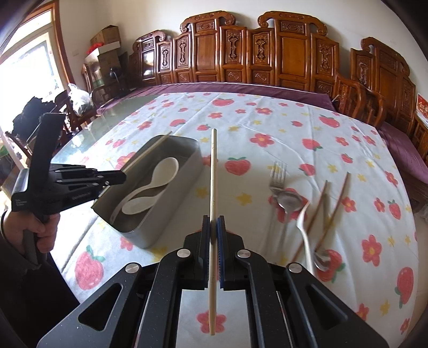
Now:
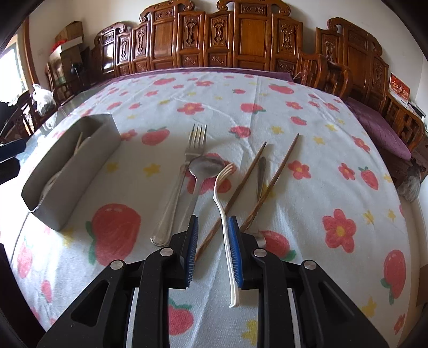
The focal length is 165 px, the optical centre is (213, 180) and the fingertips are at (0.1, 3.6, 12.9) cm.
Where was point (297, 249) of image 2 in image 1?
[346, 262]
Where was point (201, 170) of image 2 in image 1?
[287, 204]
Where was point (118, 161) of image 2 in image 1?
[206, 187]
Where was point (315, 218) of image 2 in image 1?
[357, 241]
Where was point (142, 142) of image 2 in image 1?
[227, 171]
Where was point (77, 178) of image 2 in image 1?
[172, 201]
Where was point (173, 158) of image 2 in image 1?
[259, 189]
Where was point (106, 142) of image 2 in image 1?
[194, 168]
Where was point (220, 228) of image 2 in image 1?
[303, 248]
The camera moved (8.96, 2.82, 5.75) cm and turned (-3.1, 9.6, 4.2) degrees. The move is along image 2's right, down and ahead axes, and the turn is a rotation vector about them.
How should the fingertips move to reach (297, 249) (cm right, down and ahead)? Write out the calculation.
Match in image 1: (346, 262)
Lens distortion: too large to triangulate
Estimated depth: about 13.8 cm
Right of the camera: about 8.4 cm
Down from the camera: about 6.9 cm
From the fingertips = (right, down, depth) - fingertips = (8.4, 6.9, 13.8) - (0.1, 3.6, 12.9) = (8.3, 3.3, 0.9) cm
Is that point where the fingertips would close? no
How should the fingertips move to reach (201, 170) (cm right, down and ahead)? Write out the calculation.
Match in image 1: (287, 204)
Lens distortion: too large to triangulate
Estimated depth: about 20.4 cm
Right of the camera = (x - centre x) * depth / focal length = (201 - 213) * 20.4 / 165 = -1.5 cm
Down from the camera = (y - centre y) * depth / focal length = (170 - 180) * 20.4 / 165 = -1.2 cm
From the fingertips = (right, down, depth) - fingertips = (-1.5, -1.2, 20.4) - (0.1, 3.6, 12.9) = (-1.6, -4.8, 7.5) cm
Is that point where the fingertips would close? no
